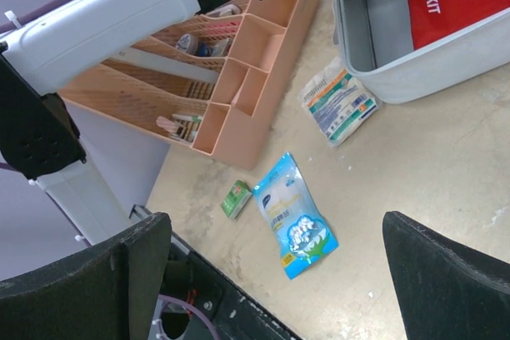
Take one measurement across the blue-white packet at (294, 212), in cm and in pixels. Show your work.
Actual size ≈ 7.2 cm
Endpoints: (271, 225), (313, 202)
Size in pixels = √((313 - 271)² + (225 - 202)²) = 48 px
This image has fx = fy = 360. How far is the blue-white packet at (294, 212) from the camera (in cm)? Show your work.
Distance from the camera = focal length · actual size / size in pixels = 360 · 7.2 / 48 = 54.0 cm
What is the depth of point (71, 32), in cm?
32.0
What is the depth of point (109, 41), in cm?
33.6
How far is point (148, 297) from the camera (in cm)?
12.4
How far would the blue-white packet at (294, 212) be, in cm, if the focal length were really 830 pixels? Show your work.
Distance from the camera = focal length · actual size / size in pixels = 830 · 7.2 / 48 = 124.5 cm
